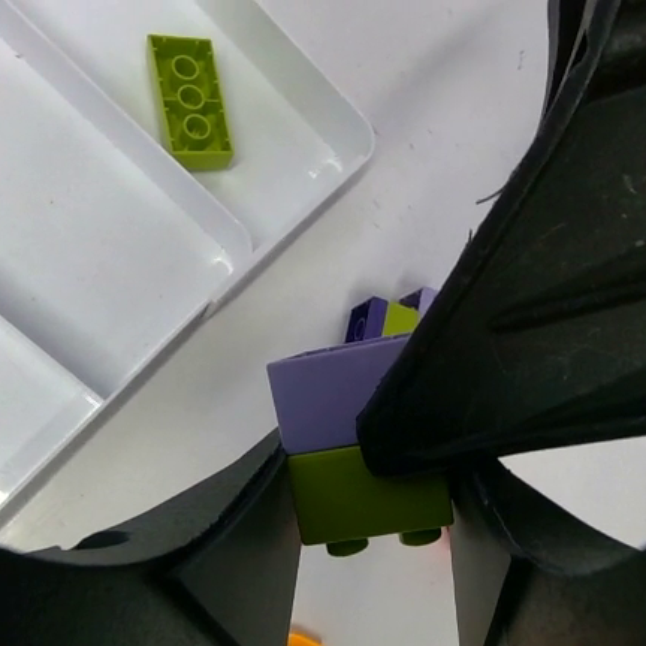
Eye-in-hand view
Question: For the log: distance between the tray seen at (78, 250) and the green brick seen at (195, 130)?
Answer: The straight-line distance between the tray seen at (78, 250) and the green brick seen at (195, 130) is 85 mm.

Question: Let's figure out how wide the green brick seen at (195, 130) is.
Answer: The green brick seen at (195, 130) has a width of 34 mm.

Question: How long is the green brick seen at (195, 130)?
Answer: The object referred to as the green brick seen at (195, 130) is roughly 68 mm long.

Question: Please report the distance between the lens and the tray seen at (78, 250).
Answer: The camera's distance to the tray seen at (78, 250) comes out to 281 mm.

